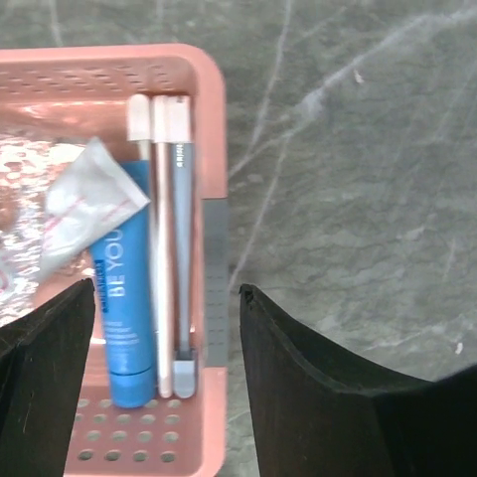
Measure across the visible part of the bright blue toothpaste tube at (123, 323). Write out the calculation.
Physical size ≈ 11.3 cm
Edge pixels: (119, 227), (128, 408)
Apparent size = √((128 - 119)² + (408 - 227)²) = 181 px
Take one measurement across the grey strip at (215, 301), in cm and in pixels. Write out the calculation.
Physical size ≈ 7.9 cm
Edge pixels: (215, 199), (215, 366)
Apparent size = 366 - 199 = 167 px
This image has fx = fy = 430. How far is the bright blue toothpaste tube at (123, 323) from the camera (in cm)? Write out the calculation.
Distance from the camera = focal length · physical size / apparent size = 430 · 11.3 / 181 = 26.8 cm
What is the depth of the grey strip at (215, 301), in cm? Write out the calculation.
Distance from the camera = focal length · physical size / apparent size = 430 · 7.9 / 167 = 20.3 cm
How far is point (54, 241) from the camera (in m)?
0.252
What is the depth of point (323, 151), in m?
0.265
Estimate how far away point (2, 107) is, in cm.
27.0
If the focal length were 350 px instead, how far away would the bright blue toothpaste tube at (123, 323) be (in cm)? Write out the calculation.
Distance from the camera = focal length · physical size / apparent size = 350 · 11.3 / 181 = 21.9 cm
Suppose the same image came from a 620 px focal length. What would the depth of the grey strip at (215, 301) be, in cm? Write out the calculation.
Distance from the camera = focal length · physical size / apparent size = 620 · 7.9 / 167 = 29.3 cm
